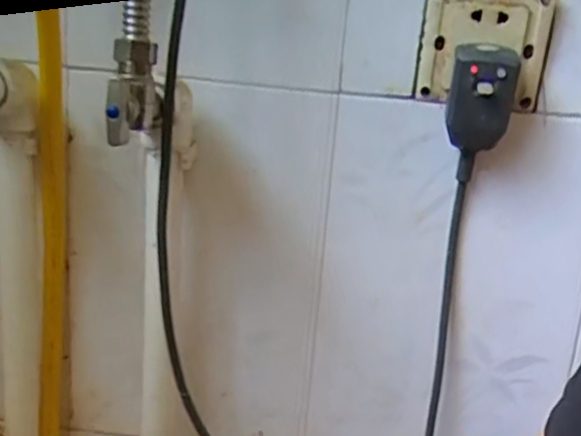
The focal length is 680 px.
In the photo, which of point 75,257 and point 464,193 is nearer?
point 464,193

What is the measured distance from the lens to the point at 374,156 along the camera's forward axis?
0.49 meters

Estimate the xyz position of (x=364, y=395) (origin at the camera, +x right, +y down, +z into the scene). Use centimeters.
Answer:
(6.0, 14.4, 54.8)

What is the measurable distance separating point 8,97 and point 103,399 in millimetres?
267

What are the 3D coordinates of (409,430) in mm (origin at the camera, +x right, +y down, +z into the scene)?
(98, 174, 553)

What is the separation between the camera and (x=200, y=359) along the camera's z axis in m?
0.54

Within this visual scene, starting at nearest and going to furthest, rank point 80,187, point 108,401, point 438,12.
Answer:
1. point 438,12
2. point 80,187
3. point 108,401

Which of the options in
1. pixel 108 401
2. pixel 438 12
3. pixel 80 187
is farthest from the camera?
pixel 108 401

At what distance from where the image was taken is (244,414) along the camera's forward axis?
0.56 m

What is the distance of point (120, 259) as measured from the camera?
1.865ft

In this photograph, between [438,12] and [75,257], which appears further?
[75,257]

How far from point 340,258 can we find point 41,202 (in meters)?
0.23

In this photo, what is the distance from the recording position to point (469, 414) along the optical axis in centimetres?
52.9

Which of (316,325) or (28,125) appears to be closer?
(28,125)

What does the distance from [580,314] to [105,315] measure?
38.0cm

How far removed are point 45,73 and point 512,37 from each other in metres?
0.31

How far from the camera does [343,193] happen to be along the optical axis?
1.634ft

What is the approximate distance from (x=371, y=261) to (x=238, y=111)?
5.94 inches

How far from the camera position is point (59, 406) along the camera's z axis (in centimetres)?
56.1

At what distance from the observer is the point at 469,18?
44.7 centimetres

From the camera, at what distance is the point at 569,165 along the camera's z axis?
1.571ft

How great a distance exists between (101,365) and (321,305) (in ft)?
0.65

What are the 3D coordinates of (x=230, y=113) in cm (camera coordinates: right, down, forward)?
(-4.4, -7.8, 50.6)
